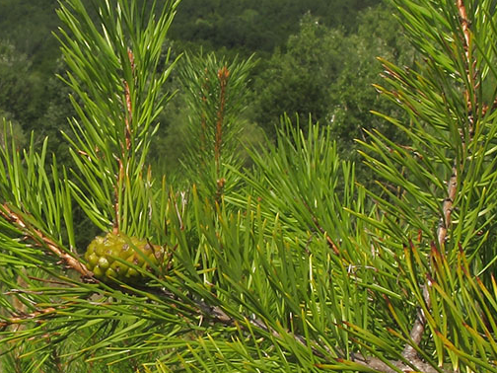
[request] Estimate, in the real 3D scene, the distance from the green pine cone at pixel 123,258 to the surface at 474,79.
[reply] Roughly 189 mm.
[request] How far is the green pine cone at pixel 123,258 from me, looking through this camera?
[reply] Roughly 486 mm.
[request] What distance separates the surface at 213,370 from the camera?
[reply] Roughly 437 mm.
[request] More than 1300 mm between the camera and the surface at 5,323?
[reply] No.
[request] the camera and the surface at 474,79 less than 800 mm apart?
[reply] Yes.
